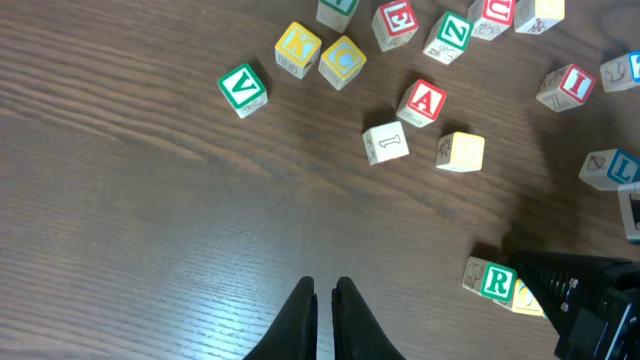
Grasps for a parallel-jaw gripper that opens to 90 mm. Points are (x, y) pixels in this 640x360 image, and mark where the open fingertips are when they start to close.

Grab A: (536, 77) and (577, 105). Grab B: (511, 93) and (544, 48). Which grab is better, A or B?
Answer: A

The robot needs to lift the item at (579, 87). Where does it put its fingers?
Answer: [[530, 63], [591, 99]]

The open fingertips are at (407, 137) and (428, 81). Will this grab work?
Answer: Yes

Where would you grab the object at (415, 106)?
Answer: [[391, 93], [439, 120]]

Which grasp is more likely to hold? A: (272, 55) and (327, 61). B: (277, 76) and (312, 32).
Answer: B

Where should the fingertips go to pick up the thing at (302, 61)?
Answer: [[282, 82], [315, 33]]

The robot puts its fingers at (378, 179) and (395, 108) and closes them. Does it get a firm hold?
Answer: No

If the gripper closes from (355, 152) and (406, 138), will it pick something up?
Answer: Yes

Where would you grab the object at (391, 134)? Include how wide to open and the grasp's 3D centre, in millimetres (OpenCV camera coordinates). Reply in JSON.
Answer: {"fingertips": [[345, 122], [418, 160]], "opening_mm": 77, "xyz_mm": [56, -36, 303]}

